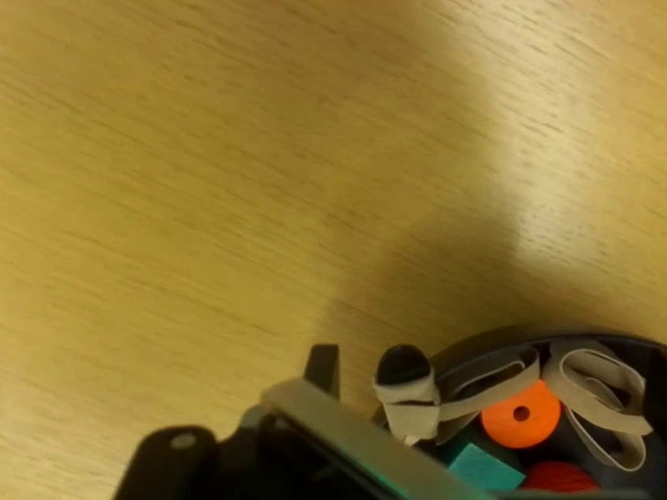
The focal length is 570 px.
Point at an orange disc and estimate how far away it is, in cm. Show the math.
Pixel: (521, 417)
Edges: (491, 437), (558, 401)
Span in the image = √((558 - 491)² + (437 - 401)²) = 76 px
Physical span ≈ 3.2 cm
Distance from the camera = focal length × physical span / span in the image = 570 × 3.2 / 76 = 24.0 cm
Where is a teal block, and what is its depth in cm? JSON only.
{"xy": [483, 462], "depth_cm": 23.6}
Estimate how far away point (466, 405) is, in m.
0.225
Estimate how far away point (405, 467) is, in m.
0.090
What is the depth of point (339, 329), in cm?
25.4
